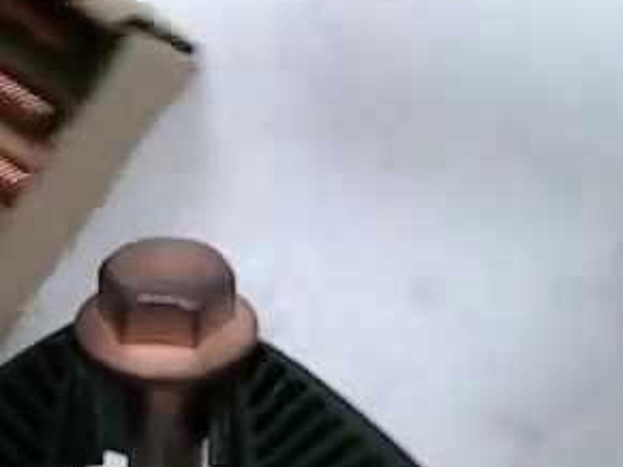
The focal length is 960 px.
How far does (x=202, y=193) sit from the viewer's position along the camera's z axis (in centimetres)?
22.9

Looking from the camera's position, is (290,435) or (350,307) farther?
(350,307)

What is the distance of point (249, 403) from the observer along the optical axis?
0.117m

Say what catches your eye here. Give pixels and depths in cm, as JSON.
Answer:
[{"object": "copper bolt", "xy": [165, 315], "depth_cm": 11.9}]

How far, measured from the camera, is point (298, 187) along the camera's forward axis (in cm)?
22.6

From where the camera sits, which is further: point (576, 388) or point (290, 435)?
point (576, 388)

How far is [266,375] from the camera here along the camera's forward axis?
0.122 metres

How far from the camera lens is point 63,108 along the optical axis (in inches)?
8.94

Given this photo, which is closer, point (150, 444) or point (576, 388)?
point (150, 444)

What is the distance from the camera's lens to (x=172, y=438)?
123mm

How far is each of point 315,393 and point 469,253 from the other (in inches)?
4.39

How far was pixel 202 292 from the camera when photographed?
0.394ft

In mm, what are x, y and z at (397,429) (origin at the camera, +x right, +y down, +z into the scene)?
(19, 45, 227)

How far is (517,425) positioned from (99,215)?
0.355ft

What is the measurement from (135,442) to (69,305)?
11.5cm

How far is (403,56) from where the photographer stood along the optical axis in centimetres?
22.2

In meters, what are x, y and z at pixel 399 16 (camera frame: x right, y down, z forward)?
(0.020, -0.049, 0.221)
